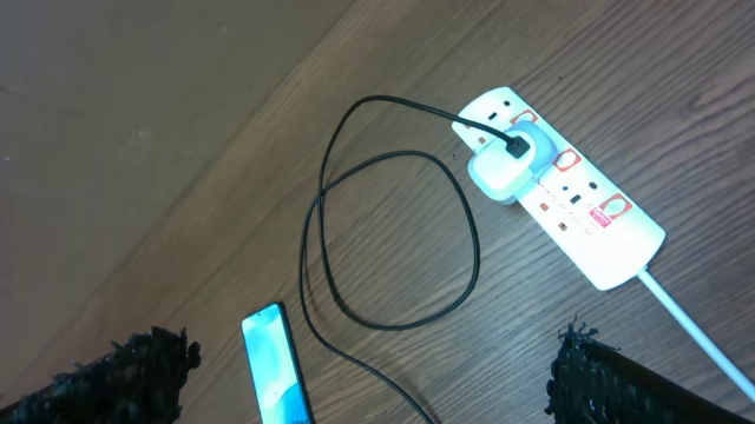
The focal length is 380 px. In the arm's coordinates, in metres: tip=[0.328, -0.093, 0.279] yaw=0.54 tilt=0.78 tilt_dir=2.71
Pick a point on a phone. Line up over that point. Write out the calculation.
Phone: at (268, 340)
Where the gripper would land: (533, 303)
Gap right in the image ≈ -0.318 m
Gap up in the image ≈ -0.056 m
Image right, in the arm's axes = (cos(yaw), sin(yaw)) = (cos(0.54), sin(0.54)) = (0.858, 0.514)
Image up, in the arm's axes = (-sin(yaw), cos(yaw)) = (-0.514, 0.858)
Move = gap right · image right + gap up · image up = -0.318 · (0.858, 0.514) + (-0.056) · (-0.514, 0.858) = (-0.244, -0.212) m
New position = tip + move = (0.328, -0.093) + (-0.244, -0.212) = (0.084, -0.305) m
Distance to move = √((-0.244)² + (-0.212)²) = 0.323 m
Already lined up (within 0.02 m)? 0.323 ≥ 0.02, so no
